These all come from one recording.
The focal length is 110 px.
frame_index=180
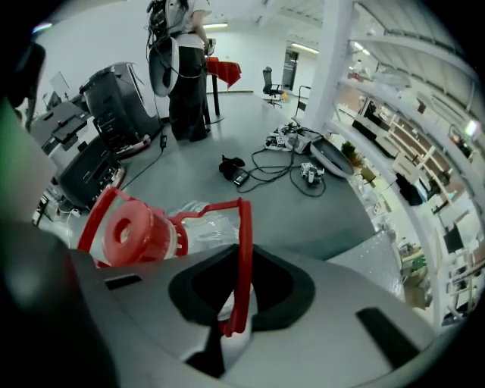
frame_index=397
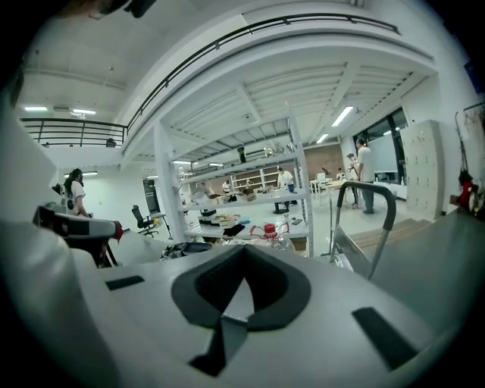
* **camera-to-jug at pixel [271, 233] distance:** 0.57 metres.
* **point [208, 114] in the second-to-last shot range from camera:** 1.34 metres.
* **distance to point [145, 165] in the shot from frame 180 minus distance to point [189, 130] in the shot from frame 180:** -0.15 metres.
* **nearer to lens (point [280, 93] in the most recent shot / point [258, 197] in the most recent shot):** Point [258, 197] in the most recent shot.
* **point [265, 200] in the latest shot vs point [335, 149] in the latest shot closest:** Point [265, 200] in the latest shot.
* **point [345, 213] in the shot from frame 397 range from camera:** 2.42 metres.
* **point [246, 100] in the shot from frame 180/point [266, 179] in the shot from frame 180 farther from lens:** Point [246, 100] in the shot from frame 180.
